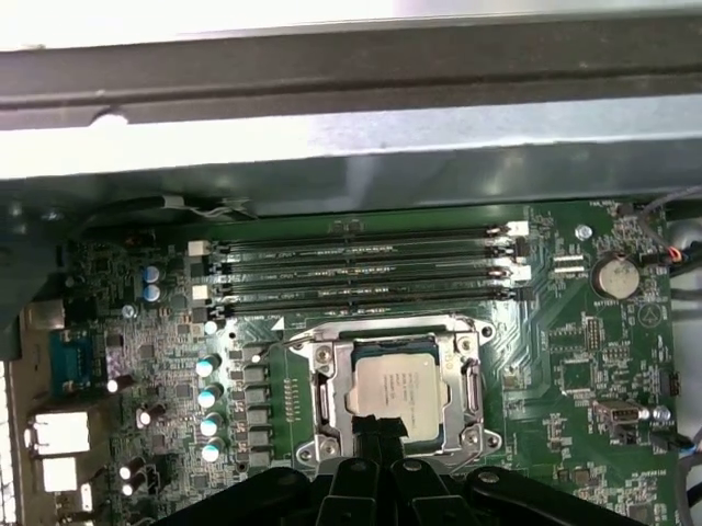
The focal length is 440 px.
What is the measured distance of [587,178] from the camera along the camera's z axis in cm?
16.5

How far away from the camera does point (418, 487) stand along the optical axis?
105 millimetres

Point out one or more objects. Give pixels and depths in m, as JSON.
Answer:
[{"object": "cpu cover", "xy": [474, 386], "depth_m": 0.210}, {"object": "case wall", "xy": [351, 152], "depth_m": 0.066}, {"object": "coin battery", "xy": [615, 276], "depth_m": 0.212}]

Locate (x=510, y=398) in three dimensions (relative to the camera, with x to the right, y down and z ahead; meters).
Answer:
(0.080, 0.065, 0.217)

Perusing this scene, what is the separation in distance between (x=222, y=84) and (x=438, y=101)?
3.3 centimetres

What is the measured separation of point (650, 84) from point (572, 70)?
0.51 inches

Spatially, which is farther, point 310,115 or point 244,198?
point 244,198

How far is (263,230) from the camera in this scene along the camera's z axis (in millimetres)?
213

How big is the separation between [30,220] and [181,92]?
12.6 cm

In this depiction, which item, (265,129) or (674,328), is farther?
(674,328)

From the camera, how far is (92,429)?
18.9 cm

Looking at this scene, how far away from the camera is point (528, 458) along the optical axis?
21.8cm

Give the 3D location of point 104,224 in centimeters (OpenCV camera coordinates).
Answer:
(-11.2, -2.0, 19.7)

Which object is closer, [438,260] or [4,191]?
[4,191]

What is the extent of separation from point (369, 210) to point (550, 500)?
0.141 metres

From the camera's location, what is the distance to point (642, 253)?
0.218 meters

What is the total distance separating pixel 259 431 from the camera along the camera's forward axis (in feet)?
0.688

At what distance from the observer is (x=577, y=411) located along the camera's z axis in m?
0.218
